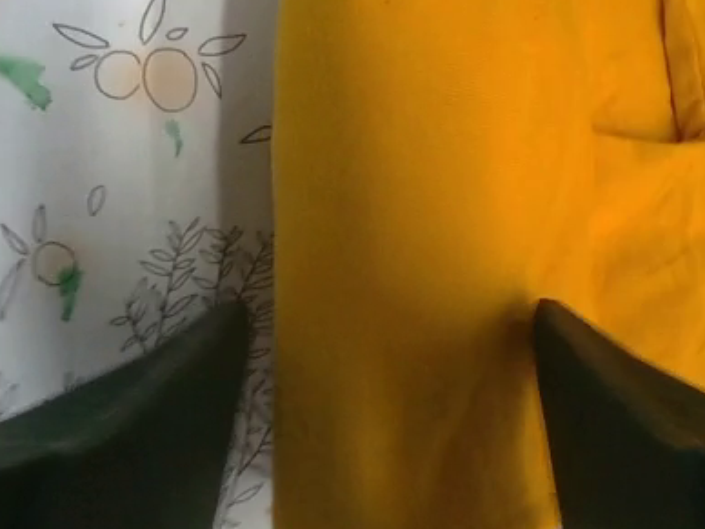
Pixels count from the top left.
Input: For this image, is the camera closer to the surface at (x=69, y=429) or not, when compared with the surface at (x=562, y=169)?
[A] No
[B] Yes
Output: [B]
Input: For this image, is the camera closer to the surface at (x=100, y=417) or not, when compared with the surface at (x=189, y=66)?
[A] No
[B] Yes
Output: [B]
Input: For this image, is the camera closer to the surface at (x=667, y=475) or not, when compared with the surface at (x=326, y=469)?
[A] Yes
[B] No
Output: [A]
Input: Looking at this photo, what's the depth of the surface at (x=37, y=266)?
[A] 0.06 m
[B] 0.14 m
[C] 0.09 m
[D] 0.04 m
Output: [B]
